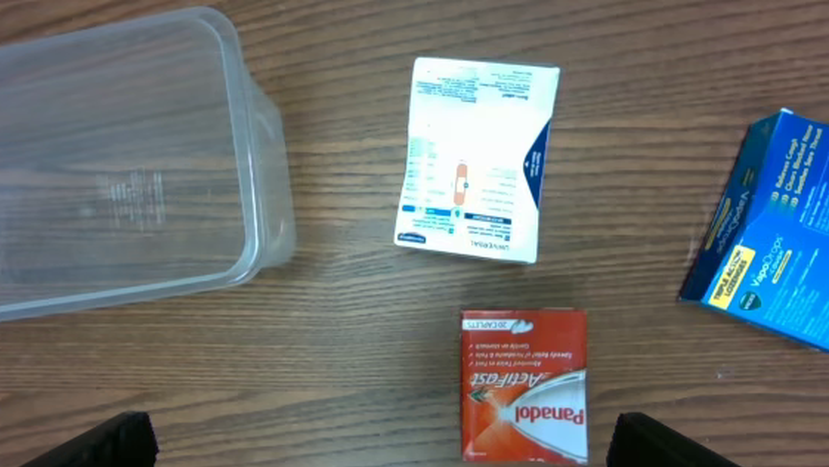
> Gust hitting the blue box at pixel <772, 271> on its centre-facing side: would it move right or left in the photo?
right
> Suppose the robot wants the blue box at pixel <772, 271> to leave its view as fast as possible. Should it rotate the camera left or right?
left
